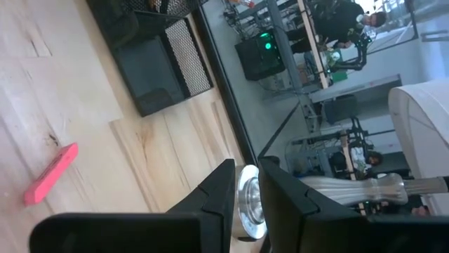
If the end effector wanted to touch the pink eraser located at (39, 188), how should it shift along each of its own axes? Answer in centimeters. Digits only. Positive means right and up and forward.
[-13.9, -3.8, 3.5]
